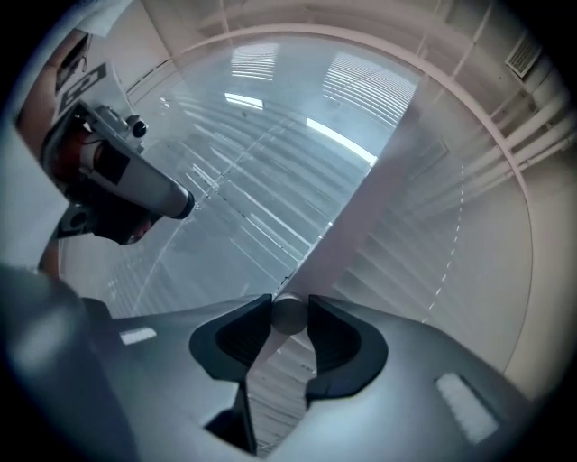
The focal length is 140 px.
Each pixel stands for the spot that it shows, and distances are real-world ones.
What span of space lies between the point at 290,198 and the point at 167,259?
0.638ft

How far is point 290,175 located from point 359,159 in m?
0.103

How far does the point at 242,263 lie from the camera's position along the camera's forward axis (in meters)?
0.148

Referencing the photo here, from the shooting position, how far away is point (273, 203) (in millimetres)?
163

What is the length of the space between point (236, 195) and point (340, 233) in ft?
0.441

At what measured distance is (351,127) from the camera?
0.186 m

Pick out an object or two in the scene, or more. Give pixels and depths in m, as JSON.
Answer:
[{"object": "smooth round wand", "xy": [288, 317], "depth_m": 0.096}]

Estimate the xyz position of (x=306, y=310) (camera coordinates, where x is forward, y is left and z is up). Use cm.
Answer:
(9.7, -1.3, -6.4)

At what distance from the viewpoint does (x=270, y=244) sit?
15.2cm

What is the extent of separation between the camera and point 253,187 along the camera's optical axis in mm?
171

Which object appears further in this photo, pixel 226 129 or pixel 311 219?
pixel 226 129

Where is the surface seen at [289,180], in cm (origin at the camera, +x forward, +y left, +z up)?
(16.9, 0.0, 6.2)

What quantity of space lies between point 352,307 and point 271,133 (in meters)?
0.243

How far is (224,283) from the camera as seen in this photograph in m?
0.144

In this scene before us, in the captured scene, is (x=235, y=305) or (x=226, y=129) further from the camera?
(x=226, y=129)

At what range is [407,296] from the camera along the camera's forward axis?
0.385 ft

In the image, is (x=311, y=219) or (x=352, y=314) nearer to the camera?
(x=352, y=314)

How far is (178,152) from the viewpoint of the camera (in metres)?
0.200
